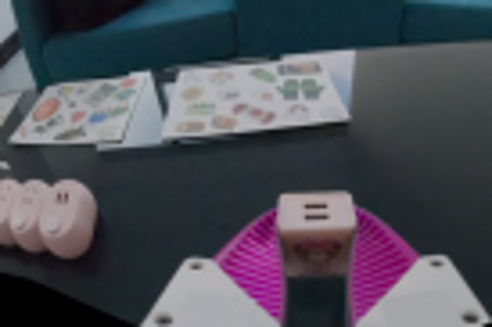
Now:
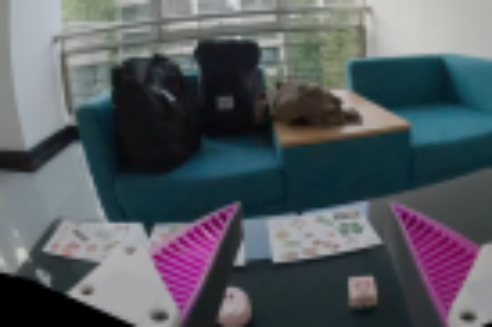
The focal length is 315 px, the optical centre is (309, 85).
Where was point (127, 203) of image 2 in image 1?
[53, 66]
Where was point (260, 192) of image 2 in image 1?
[204, 44]
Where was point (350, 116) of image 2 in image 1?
out of view
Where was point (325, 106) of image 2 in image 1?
out of view
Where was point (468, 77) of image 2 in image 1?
out of view
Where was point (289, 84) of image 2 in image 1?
out of view
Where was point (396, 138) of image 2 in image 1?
out of view
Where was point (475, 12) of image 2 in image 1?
out of view
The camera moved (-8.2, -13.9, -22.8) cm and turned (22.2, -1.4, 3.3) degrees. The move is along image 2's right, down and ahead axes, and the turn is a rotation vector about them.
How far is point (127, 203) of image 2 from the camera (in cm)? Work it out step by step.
Match in image 1: (53, 66)
Lens distortion: too large to triangulate
Estimated depth ~ 88.3 cm
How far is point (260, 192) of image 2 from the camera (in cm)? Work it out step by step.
Match in image 1: (204, 44)
Lens distortion: too large to triangulate
Estimated depth ~ 97.2 cm
